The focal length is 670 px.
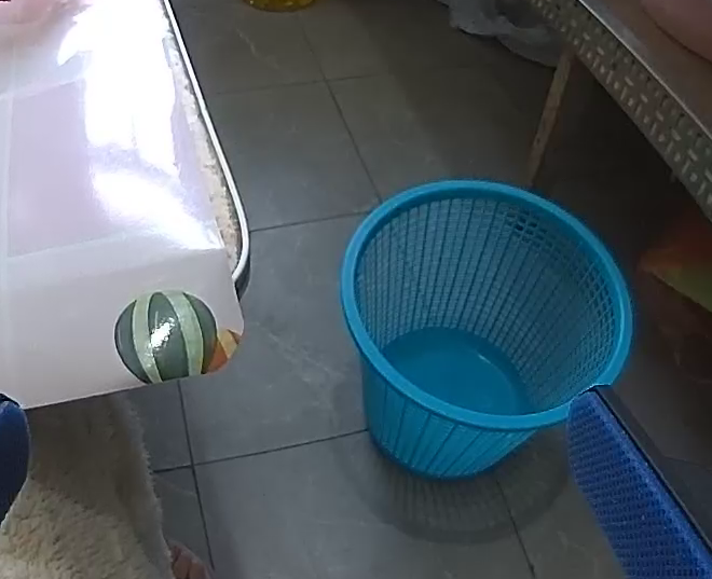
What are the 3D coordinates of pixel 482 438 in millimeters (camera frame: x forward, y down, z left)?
(510, 120, -102)

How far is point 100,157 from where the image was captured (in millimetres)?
231

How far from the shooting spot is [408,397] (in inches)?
19.47

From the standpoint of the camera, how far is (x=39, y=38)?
0.280 meters

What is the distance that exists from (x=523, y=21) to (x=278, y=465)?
916 millimetres

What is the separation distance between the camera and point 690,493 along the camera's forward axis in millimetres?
81

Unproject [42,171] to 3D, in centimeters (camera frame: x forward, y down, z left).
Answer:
(22.5, -4.3, 11.8)

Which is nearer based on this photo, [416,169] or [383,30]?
[416,169]

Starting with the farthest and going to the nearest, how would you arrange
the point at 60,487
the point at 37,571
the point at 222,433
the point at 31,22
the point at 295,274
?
1. the point at 295,274
2. the point at 222,433
3. the point at 31,22
4. the point at 60,487
5. the point at 37,571

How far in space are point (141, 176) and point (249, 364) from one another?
0.509 m

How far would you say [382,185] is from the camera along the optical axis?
2.996 ft

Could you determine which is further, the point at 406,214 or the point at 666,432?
the point at 666,432

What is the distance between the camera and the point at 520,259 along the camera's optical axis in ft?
2.144

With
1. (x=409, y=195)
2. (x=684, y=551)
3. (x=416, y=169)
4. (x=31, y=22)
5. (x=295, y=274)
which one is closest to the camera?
(x=684, y=551)

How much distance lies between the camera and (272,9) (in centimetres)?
117.0

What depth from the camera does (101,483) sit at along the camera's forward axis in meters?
0.223

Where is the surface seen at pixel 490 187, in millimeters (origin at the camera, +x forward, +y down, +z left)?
(604, -95, -127)

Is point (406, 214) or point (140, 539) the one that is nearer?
point (140, 539)

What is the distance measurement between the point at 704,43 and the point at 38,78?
1.794 ft

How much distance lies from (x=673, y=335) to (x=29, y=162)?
0.729 m

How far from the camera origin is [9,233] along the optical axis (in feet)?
0.677

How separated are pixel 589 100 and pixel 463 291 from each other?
0.263 meters
